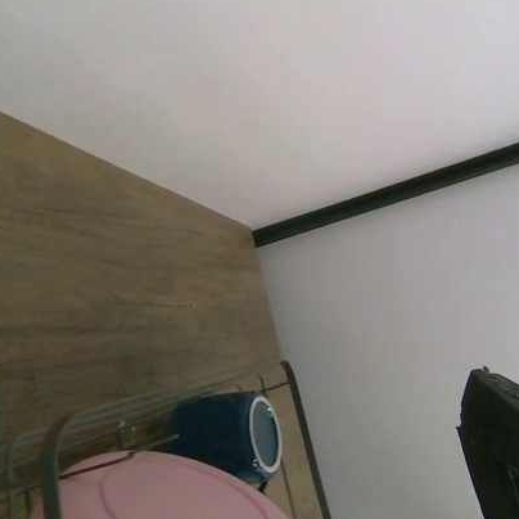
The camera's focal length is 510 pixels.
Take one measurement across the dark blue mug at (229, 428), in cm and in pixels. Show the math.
Real size ~ 11.3 cm
Edge pixels: (176, 408), (281, 448)
Size in the image = sqrt((281 - 176)**2 + (448 - 408)**2) = 112 px
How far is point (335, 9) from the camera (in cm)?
42.6
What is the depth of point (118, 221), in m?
0.574
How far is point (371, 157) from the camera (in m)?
0.775
